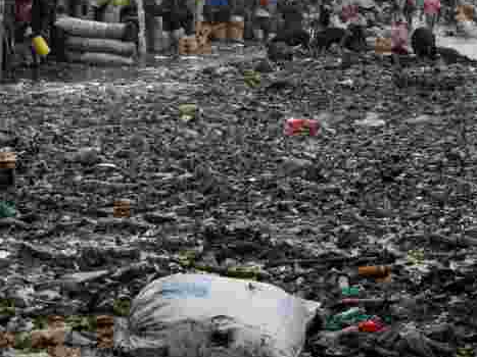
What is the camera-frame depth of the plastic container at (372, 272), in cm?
728.1
